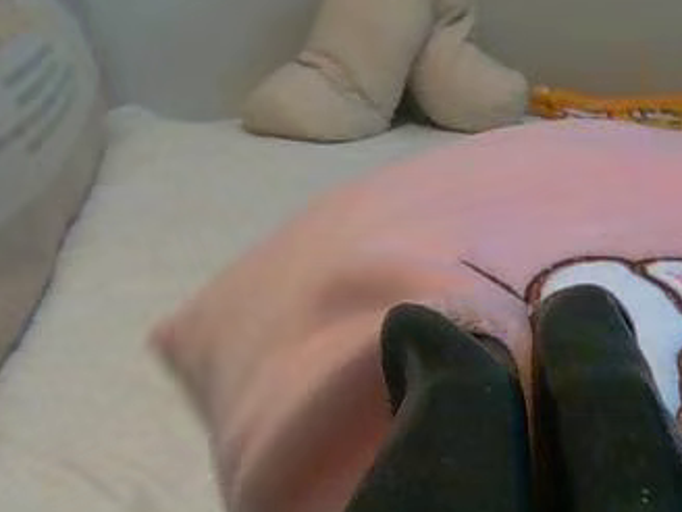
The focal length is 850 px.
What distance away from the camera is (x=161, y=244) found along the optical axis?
0.88 meters

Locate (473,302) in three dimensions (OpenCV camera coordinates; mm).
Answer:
(17, 6, 109)

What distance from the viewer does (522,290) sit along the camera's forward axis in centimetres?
12.4

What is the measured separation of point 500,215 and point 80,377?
53.7 cm

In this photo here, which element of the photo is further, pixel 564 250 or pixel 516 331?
pixel 564 250

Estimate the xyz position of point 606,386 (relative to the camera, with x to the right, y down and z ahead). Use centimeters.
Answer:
(2.3, 1.1, 7.2)

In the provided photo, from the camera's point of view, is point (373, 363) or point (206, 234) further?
point (206, 234)

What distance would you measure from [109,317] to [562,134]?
1.927 ft

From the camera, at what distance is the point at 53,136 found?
930mm

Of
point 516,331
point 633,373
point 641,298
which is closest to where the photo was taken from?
point 633,373

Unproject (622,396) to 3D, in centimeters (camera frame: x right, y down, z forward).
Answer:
(2.4, 1.2, 6.9)

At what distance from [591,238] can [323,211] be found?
57mm

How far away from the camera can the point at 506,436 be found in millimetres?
67

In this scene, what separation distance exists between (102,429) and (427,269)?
0.49 m

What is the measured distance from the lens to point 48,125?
0.93 m

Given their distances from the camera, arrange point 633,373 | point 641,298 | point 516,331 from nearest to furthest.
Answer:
point 633,373, point 516,331, point 641,298

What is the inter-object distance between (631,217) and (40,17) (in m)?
1.01

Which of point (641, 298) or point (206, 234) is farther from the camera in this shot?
point (206, 234)

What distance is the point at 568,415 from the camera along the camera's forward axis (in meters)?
0.07

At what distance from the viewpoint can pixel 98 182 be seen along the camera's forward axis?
42.00 inches

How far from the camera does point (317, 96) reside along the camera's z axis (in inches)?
52.37

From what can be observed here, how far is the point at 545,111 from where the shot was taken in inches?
60.22

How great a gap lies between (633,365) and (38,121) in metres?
0.90
